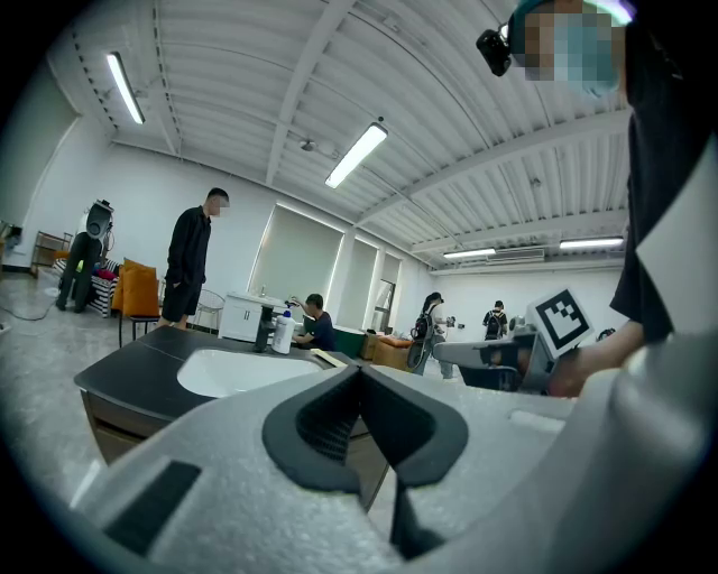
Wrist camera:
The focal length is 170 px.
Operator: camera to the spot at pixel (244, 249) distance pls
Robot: 260.9 centimeters
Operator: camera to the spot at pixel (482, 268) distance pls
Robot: 383.7 centimeters
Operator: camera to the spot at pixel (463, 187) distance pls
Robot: 203.1 centimeters
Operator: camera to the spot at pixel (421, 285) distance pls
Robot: 486.7 centimeters
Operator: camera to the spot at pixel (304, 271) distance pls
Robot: 328.2 centimeters
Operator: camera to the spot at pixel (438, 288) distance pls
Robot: 503.8 centimeters
